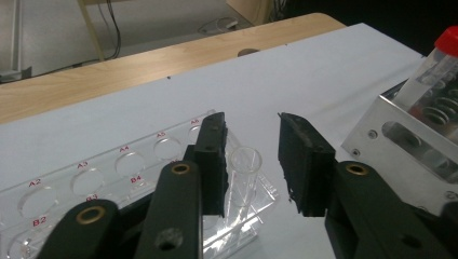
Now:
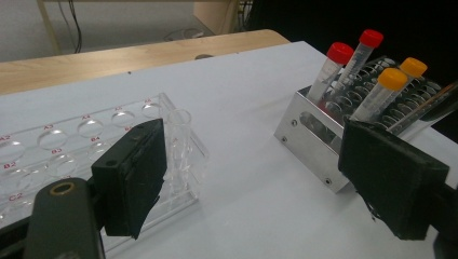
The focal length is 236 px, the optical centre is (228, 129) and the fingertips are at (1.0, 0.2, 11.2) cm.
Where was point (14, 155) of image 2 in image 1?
[45, 206]
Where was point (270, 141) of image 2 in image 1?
[338, 155]
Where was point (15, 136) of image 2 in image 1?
[46, 178]
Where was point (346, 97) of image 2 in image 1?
[450, 100]
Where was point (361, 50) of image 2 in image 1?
out of view
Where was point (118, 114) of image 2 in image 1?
[161, 141]
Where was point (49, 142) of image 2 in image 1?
[84, 186]
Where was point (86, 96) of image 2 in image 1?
[126, 108]
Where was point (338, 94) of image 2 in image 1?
[437, 95]
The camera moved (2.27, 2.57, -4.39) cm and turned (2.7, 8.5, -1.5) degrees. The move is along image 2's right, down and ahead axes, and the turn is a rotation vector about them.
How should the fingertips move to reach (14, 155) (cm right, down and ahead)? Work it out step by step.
Same point in image 1: (45, 206)
Lens distortion: small
With the camera's turn undone = (45, 206) rotated by (-2.7, -8.5, 1.5) degrees = (-26, 225)
Parallax in y = 225 - 155 = 70 px
Pixels from centre = 225 - 129 = 96 px
Depth = (focal length · move down - pixels from centre · move ahead) / parallax = (236 · 2.57 - 96 · (-4.39)) / 70 = (606.52 - (-421.44)) / 70 = 1027.96 / 70 = 14.7 cm
Right of the camera ≈ -13.5 cm
Down from the camera ≈ 1.7 cm
Offset = (right, down, depth) - fingertips = (-13.5, 1.7, 14.7) - (1.0, 0.2, 11.2) = (-14.5, 1.5, 3.5) cm
Would closing now pinch that exact spot? no
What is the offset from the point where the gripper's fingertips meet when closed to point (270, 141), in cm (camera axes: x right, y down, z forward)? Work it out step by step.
Same point in image 1: (338, 155)
Lens distortion: small
With the camera's turn undone = (338, 155) rotated by (-2.7, -8.5, 1.5) degrees = (298, 167)
Parallax in x = 298 - 270 = 28 px
Pixels from centre = 298 - 228 = 70 px
Depth = (focal length · move right - pixels from centre · move ahead) / parallax = (236 · 2.27 - 70 · (-4.39)) / 28 = (535.72 - (-307.3)) / 28 = 843.02 / 28 = 30.1 cm
Right of the camera = (x - centre x) · depth / focal length = (270 - 228) · 30.1 / 236 = 5.4 cm
Down from the camera = (y - centre y) · depth / focal length = (141 - 129) · 30.1 / 236 = 1.5 cm
Offset = (right, down, depth) - fingertips = (5.4, 1.5, 30.1) - (1.0, 0.2, 11.2) = (4.4, 1.3, 18.9) cm
Would closing now pinch that exact spot? no
